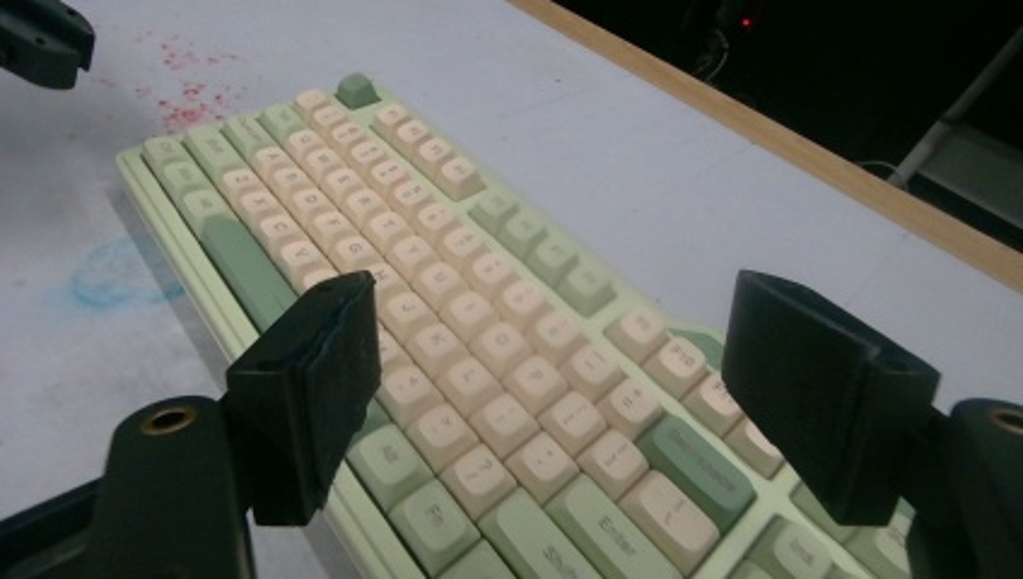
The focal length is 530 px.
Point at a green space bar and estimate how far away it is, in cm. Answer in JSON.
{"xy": [264, 295], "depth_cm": 19.5}
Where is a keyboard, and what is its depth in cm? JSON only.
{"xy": [563, 457], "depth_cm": 16.6}
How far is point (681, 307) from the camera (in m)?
0.264
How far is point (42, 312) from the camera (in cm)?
20.8
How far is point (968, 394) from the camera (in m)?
0.254
